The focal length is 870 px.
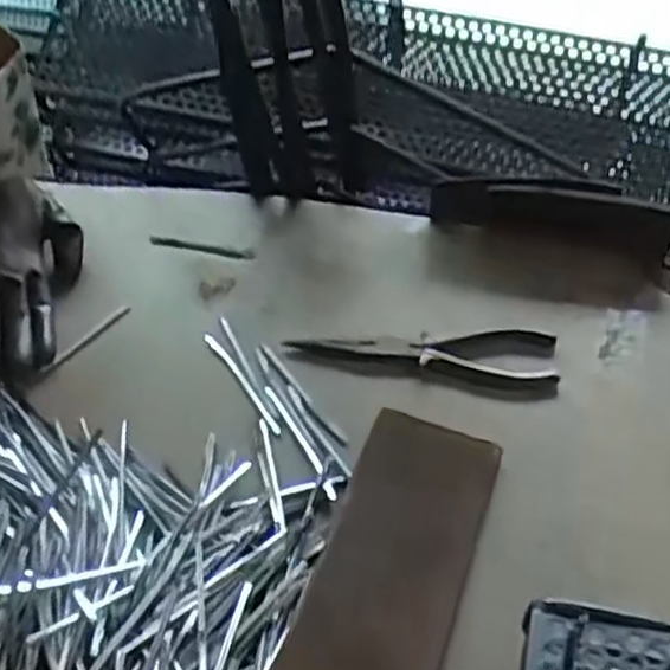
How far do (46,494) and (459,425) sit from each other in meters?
0.271

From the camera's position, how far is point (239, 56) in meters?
0.615

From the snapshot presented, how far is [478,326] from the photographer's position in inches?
25.13

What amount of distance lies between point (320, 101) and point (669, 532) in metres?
0.393

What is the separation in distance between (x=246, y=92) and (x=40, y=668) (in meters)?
0.410

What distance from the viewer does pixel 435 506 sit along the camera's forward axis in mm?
521

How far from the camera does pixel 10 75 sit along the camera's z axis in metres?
0.667

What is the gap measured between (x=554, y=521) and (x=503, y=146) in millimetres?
347

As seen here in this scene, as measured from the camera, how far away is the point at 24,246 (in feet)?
2.225

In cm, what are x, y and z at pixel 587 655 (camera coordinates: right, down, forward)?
(11.6, 14.7, 39.2)

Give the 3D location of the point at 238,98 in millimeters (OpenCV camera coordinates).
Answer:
(-71, -174, 656)

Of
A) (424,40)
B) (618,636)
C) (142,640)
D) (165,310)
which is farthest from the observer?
(424,40)

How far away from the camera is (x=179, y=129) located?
31.89 inches

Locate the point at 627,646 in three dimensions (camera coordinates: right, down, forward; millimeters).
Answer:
(135, 143, 392)

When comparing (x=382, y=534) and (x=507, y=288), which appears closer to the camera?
(x=382, y=534)

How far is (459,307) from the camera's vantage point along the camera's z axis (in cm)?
64.4

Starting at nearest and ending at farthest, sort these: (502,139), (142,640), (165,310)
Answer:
1. (142,640)
2. (165,310)
3. (502,139)

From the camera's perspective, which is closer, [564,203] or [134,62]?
[564,203]

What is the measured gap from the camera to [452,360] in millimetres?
611

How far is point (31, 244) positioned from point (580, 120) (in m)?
0.479

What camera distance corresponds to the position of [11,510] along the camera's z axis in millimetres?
537

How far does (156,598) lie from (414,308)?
27.3 centimetres
